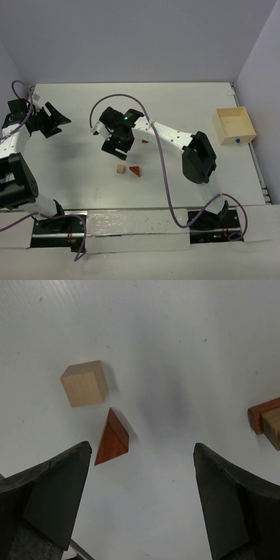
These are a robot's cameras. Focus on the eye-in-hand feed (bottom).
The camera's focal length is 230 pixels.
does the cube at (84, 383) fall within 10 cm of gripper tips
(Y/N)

Y

